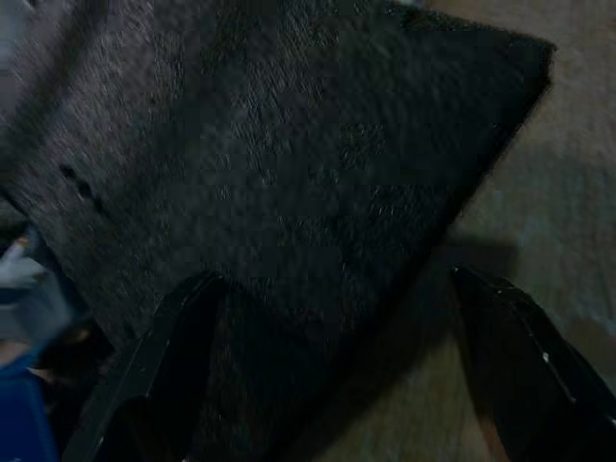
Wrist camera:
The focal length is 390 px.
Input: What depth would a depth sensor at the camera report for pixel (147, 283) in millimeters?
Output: 119
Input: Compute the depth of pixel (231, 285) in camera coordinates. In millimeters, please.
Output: 109
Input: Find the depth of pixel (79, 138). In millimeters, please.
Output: 144
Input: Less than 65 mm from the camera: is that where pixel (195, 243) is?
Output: No.
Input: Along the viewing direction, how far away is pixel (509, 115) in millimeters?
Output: 95
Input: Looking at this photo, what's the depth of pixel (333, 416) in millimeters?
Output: 123
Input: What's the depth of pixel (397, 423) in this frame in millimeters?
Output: 116
